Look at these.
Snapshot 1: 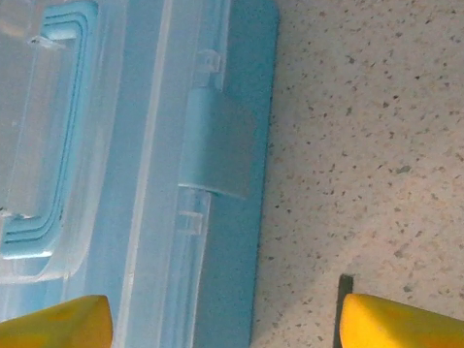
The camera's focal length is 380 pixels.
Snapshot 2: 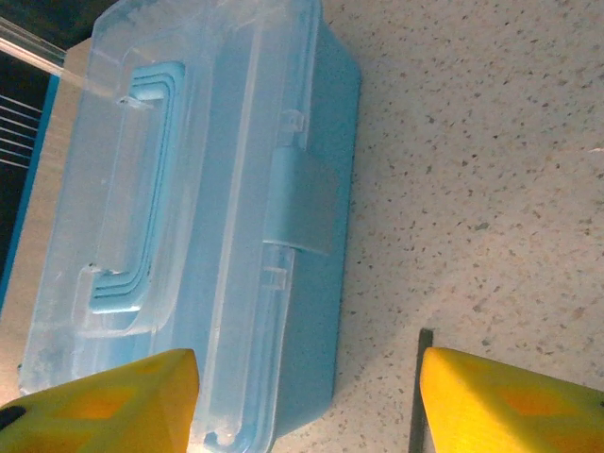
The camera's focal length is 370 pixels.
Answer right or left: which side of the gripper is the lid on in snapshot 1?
left

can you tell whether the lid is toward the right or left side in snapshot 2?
left

